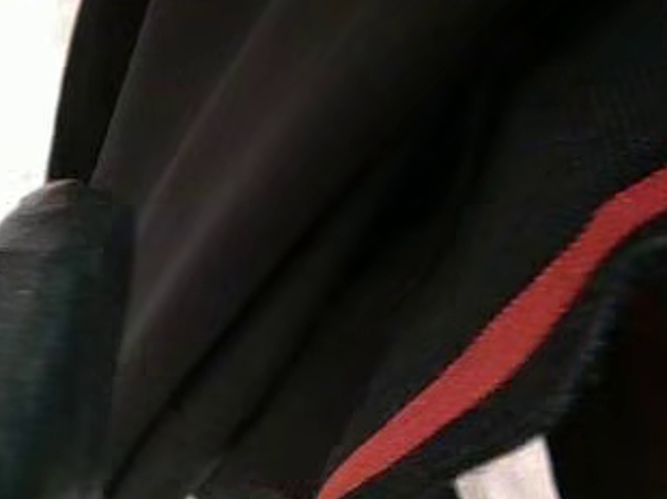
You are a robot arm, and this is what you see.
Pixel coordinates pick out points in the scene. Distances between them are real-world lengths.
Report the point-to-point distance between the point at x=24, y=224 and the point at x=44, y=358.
approx 1.7 centimeters

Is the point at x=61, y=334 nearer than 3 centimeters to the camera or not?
No.

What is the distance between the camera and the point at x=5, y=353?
Looks like 6.0 centimeters.

